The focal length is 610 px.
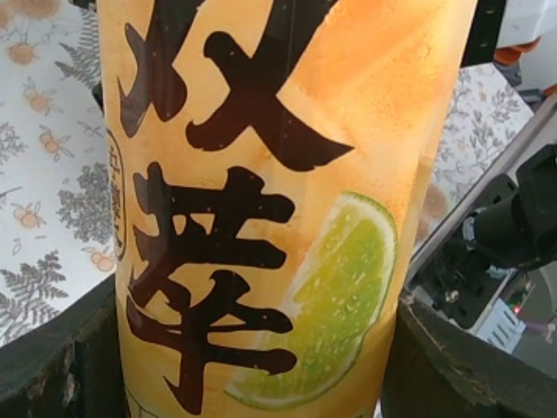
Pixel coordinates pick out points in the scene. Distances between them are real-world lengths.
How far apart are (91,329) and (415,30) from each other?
7.1 centimetres

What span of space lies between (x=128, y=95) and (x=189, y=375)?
4.6cm

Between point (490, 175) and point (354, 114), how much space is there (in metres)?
0.640

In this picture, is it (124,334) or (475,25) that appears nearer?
(124,334)

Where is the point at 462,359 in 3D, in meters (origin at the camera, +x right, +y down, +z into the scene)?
(0.027, 0.022, 0.092)

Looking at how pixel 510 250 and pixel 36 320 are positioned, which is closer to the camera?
pixel 36 320

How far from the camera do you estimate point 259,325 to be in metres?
0.094

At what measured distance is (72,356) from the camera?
9.4cm

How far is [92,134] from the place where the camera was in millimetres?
460

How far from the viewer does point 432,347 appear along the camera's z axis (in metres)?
0.097

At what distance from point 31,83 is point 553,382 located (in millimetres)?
447

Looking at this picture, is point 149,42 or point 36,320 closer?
point 149,42

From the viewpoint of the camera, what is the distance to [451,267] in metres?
0.582

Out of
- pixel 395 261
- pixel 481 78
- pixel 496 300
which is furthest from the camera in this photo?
pixel 481 78

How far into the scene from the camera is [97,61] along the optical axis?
488mm

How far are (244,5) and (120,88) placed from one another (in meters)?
0.024

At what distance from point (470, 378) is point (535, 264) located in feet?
1.760

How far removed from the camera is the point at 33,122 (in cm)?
44.0

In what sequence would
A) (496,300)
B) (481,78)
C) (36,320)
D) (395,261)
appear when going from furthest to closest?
(481,78)
(496,300)
(36,320)
(395,261)

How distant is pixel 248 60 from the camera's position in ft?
0.250

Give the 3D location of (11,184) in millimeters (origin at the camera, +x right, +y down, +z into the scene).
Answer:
(-185, -17, 414)

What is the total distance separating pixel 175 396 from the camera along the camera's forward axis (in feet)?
0.340

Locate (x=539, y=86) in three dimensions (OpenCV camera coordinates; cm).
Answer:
(34.9, -16.5, 83.4)
